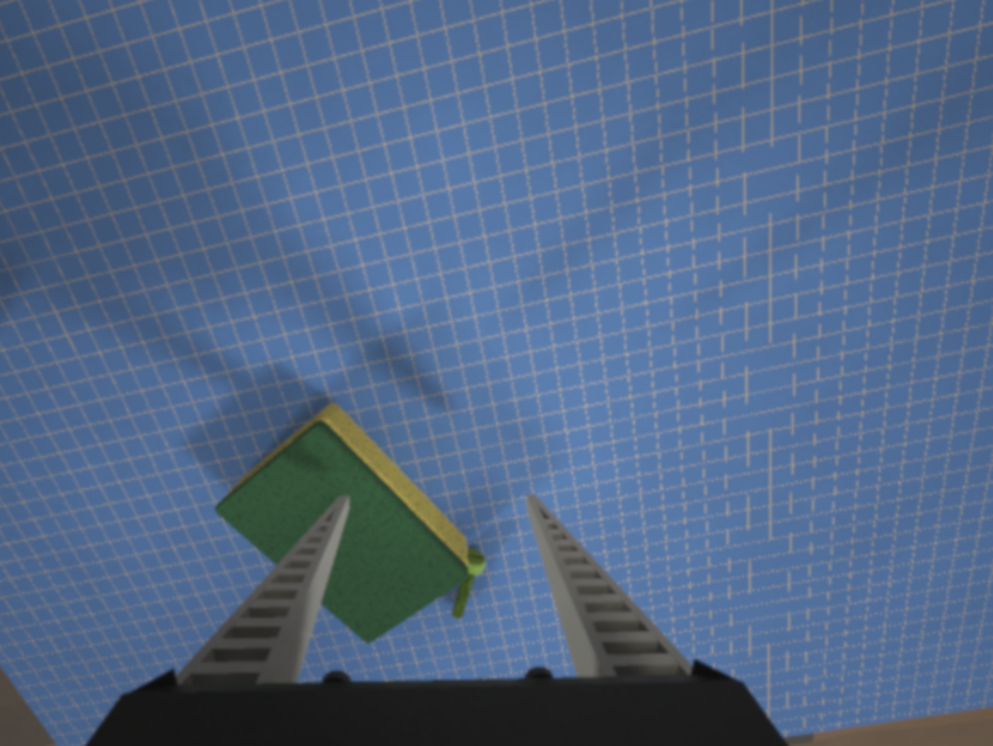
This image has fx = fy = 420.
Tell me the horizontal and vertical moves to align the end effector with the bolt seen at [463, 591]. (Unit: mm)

Roughly 12 mm right and 68 mm down.

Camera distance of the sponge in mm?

The depth is 171 mm.

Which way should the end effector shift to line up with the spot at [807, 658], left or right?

I'd say right.

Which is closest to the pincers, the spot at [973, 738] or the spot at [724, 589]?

Should be the spot at [724, 589].

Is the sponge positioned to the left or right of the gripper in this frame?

I'm going with left.

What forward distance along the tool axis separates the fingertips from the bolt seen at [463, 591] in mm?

28 mm forward.

